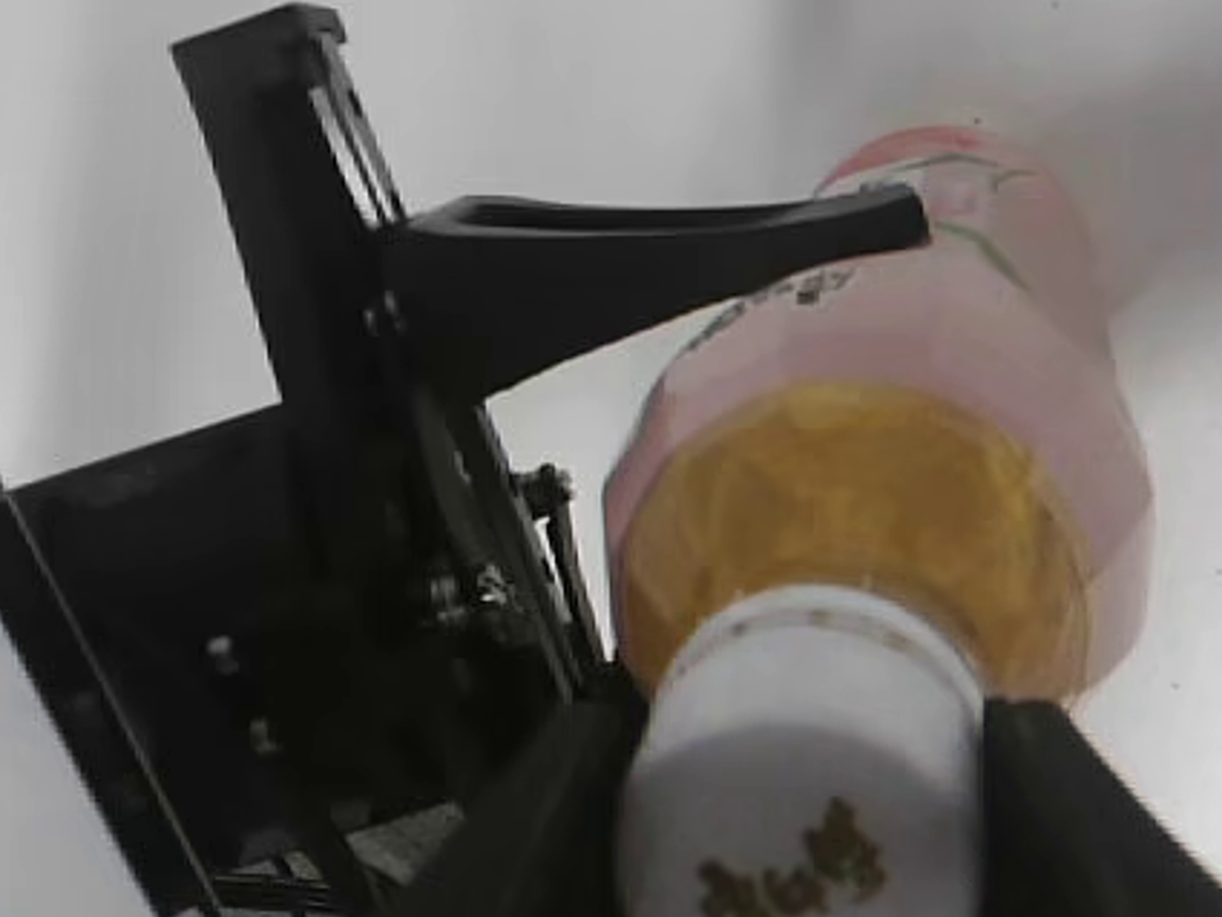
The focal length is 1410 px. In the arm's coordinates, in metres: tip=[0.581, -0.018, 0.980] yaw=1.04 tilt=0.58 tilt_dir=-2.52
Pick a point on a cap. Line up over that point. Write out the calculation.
Cap: at (803, 806)
Spot straight below the gripper: (807, 809)
Offset right in the image ≈ 0.005 m
Offset up in the image ≈ 0.005 m
Image right, in the arm's axes = (cos(yaw), sin(yaw)) = (cos(1.04), sin(1.04)) = (0.506, 0.862)
Image up, in the arm's axes = (-sin(yaw), cos(yaw)) = (-0.862, 0.506)
Move = offset right × image right + offset up × image up = 0.005 × (0.506, 0.862) + 0.005 × (-0.862, 0.506) = (-0.002, 0.007) m
New position = tip + move = (0.581, -0.018) + (-0.002, 0.007) = (0.579, -0.011) m
Distance to move = √((-0.002)² + 0.007²) = 0.007 m
Lined up before moving (within 0.02 m)? 0.007 < 0.02, so yes
